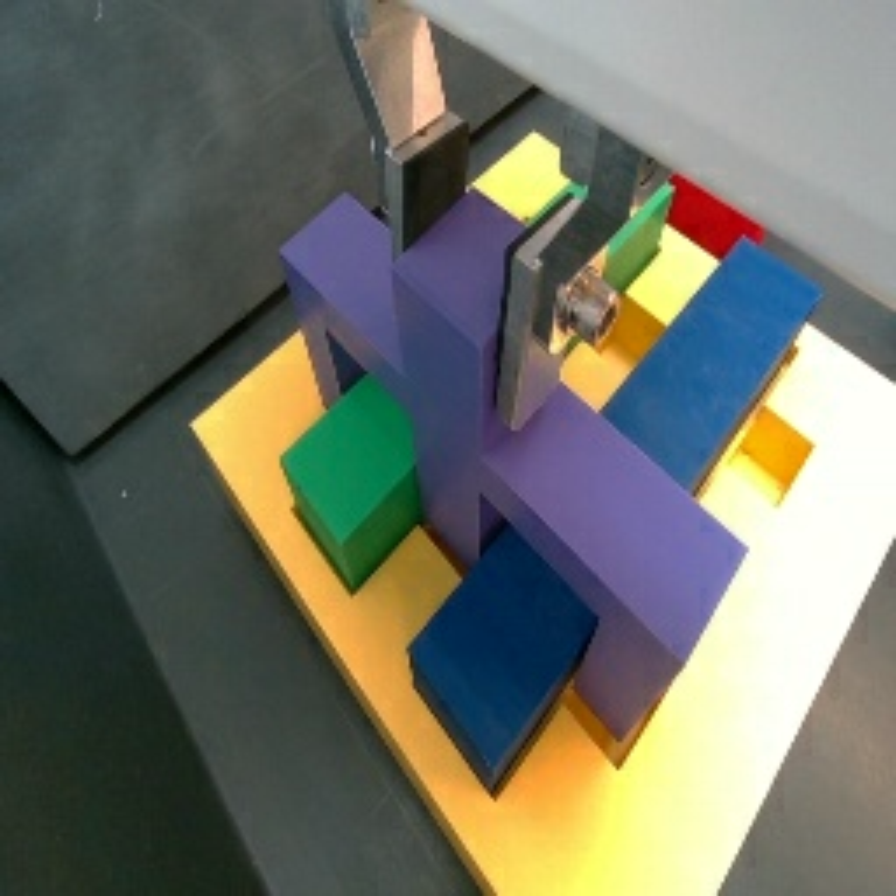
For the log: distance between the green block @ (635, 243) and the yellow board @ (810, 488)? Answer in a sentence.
The real-world distance between the green block @ (635, 243) and the yellow board @ (810, 488) is approximately 10.7 centimetres.
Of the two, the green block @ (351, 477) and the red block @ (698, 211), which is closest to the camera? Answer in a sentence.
Of the green block @ (351, 477) and the red block @ (698, 211), the one in front from the camera's view is the green block.
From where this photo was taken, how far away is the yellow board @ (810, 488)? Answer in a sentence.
The camera sees the yellow board @ (810, 488) at a depth of 21.4 centimetres.
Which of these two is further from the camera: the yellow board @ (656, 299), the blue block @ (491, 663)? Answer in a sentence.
Between the yellow board @ (656, 299) and the blue block @ (491, 663), the greater distance from the camera belongs to the yellow board.
